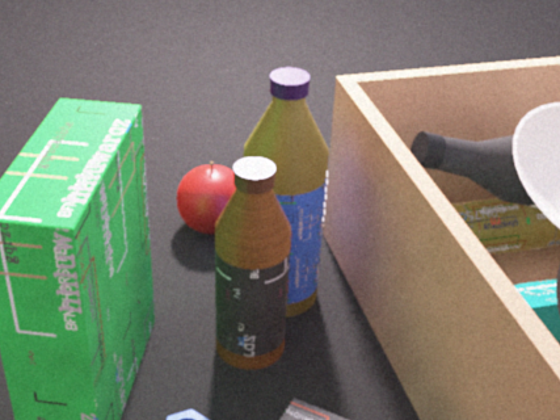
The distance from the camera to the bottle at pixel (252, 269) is 23.8 inches.
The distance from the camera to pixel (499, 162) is 27.9 inches.
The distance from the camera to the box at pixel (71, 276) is 19.0 inches.
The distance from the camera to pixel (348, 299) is 29.2 inches.
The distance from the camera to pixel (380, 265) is 26.5 inches.
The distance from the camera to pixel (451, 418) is 22.5 inches.
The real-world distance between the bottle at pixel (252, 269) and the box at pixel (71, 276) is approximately 6.4 inches.
